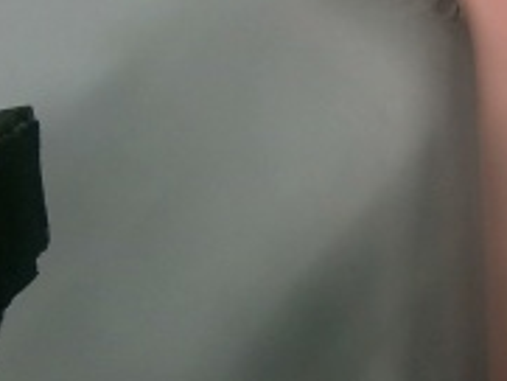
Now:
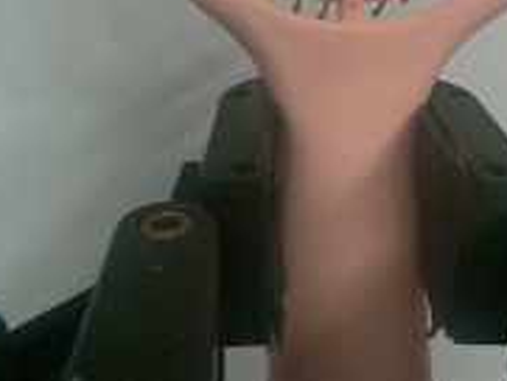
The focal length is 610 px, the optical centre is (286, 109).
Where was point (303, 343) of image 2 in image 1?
moved
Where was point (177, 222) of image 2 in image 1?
on the gripper
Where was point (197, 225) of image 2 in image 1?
on the gripper
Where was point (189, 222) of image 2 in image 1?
on the gripper
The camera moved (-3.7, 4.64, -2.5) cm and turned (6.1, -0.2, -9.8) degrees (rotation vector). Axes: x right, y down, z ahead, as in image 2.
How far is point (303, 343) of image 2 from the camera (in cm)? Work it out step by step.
In image 1: it moved, so can't triangulate
Estimated depth ≈ 8.0 cm
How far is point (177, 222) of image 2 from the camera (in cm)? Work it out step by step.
In image 1: it moves with the camera, so can't triangulate
Estimated depth ≈ 7.0 cm
